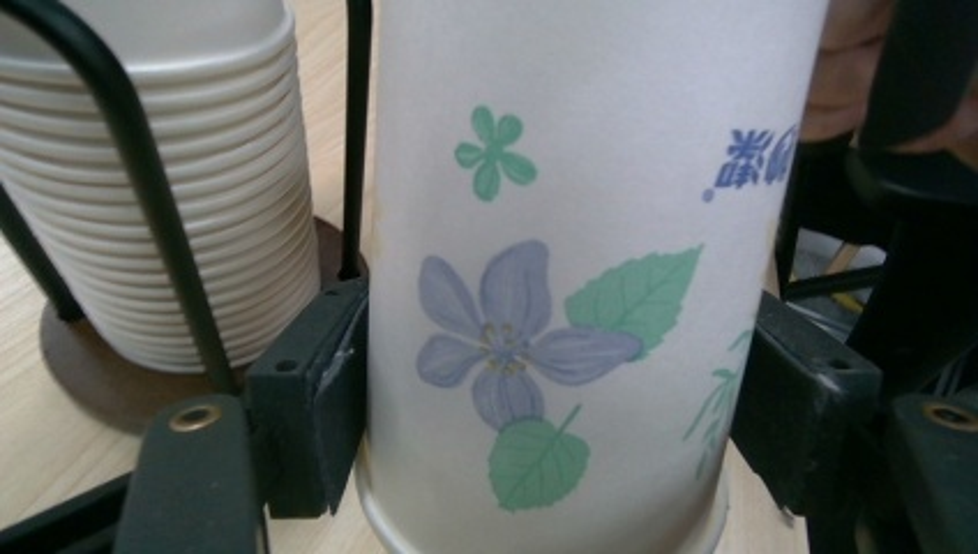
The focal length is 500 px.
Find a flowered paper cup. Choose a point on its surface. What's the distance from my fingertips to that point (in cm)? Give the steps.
Where the fingertips would meet: pixel (532, 310), depth ≈ 11.4 cm
Flowered paper cup: pixel (589, 121), depth ≈ 4.4 cm
Ahead = object depth − fingertip depth = 4.4 − 11.4 = -7.0 cm
Right of the fingertips ≈ -0.1 cm
Down from the fingertips ≈ -2.1 cm
Total distance = √(ahead² + right² + down²) = √((-7.0)² + (-0.1)² + (-2.1)²) = 7.3 cm
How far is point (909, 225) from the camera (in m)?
0.308
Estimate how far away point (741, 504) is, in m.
0.181
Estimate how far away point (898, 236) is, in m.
0.327
